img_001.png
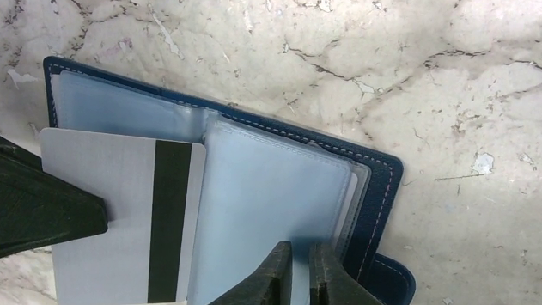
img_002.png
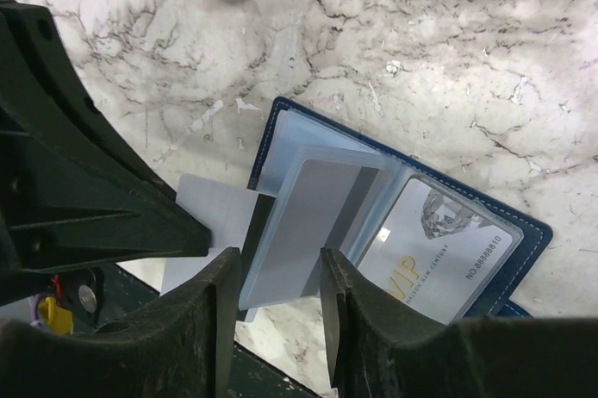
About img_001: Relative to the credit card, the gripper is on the right.
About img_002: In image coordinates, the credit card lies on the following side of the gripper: right.
